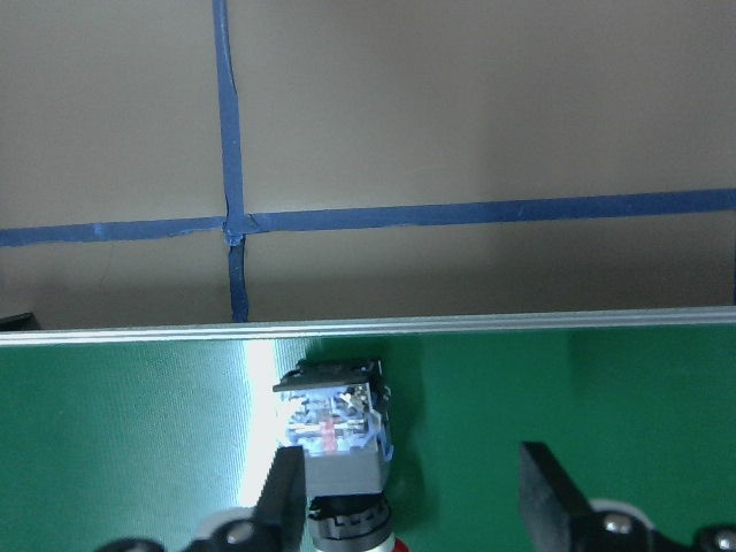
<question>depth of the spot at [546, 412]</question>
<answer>Approximately 19.7 centimetres.</answer>
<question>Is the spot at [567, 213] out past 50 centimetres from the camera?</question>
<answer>no</answer>
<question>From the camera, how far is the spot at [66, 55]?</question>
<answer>Approximately 28.4 centimetres.</answer>
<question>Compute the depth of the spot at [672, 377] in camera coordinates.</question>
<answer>18.8 centimetres from the camera.</answer>
